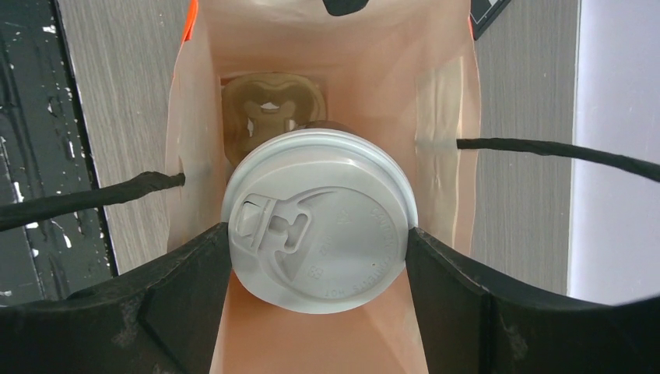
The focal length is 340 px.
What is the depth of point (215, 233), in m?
0.128
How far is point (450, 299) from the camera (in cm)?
9.5
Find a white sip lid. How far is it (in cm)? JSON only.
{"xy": [319, 209], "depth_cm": 13.7}
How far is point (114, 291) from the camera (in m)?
0.075
